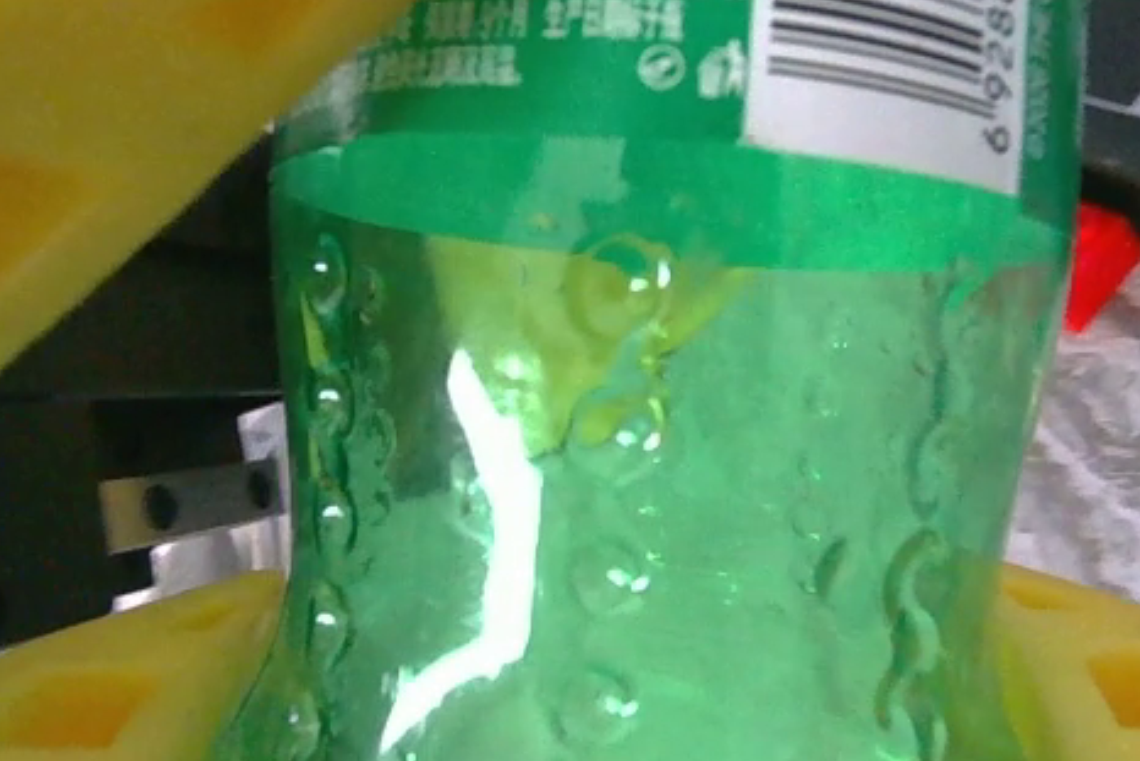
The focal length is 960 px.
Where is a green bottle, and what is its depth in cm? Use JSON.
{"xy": [676, 228], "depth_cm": 6.4}
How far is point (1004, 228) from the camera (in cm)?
7.0
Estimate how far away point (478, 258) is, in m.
0.065
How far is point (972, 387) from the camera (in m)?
0.070
